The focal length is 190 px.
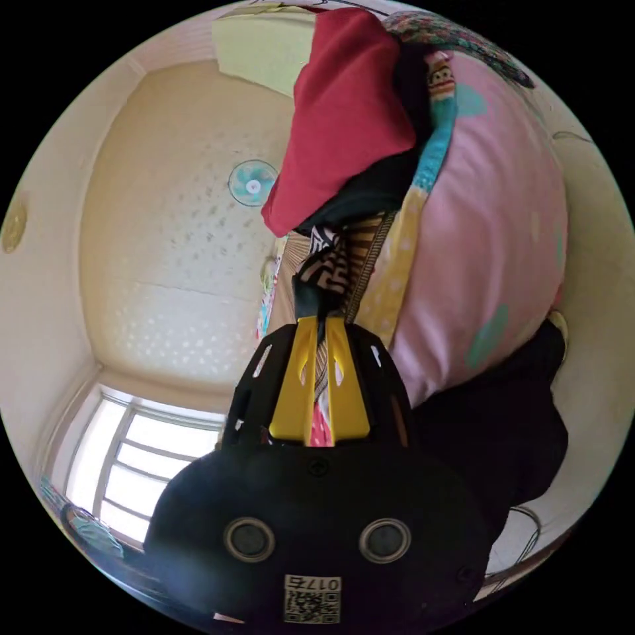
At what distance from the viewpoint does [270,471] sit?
4.3 centimetres

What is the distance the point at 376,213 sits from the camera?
0.608ft

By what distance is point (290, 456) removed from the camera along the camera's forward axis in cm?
4.7

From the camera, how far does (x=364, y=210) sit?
0.186m

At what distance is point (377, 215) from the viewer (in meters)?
0.185

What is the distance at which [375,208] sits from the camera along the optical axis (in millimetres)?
171

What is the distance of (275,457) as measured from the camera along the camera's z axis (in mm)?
46
